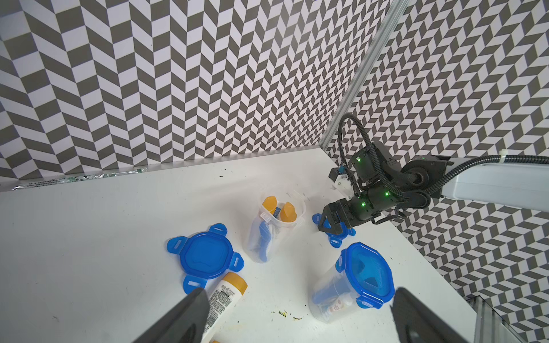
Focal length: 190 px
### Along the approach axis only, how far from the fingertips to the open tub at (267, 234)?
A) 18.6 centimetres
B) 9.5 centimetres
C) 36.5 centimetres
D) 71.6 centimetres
A

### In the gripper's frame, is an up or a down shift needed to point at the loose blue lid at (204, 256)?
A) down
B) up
A

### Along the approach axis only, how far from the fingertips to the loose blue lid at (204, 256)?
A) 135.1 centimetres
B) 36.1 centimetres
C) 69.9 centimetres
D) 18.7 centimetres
D

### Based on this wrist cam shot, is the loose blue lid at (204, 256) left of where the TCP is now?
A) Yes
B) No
A

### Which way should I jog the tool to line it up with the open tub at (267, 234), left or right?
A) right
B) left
B

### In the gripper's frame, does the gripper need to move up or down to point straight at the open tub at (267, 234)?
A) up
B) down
B

